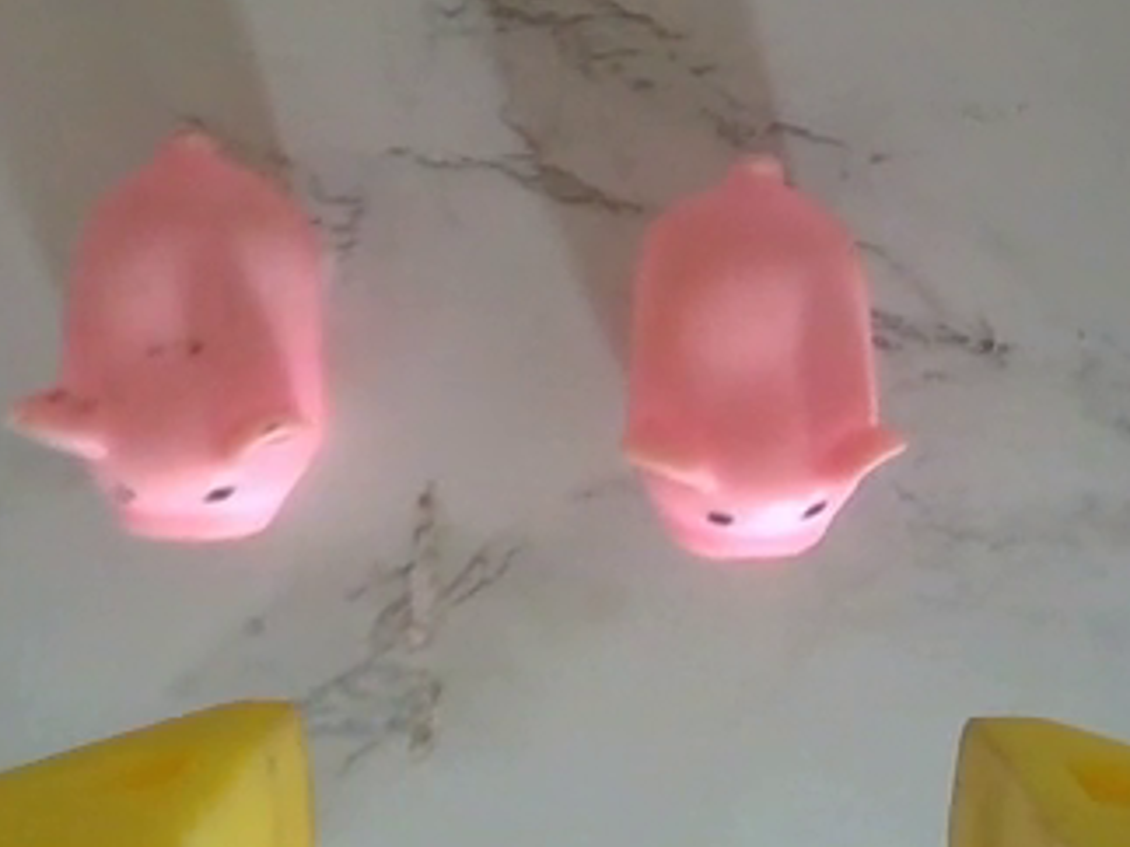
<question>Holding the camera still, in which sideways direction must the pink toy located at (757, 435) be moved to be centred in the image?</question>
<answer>left</answer>
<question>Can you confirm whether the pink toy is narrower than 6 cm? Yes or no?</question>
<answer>Yes.</answer>
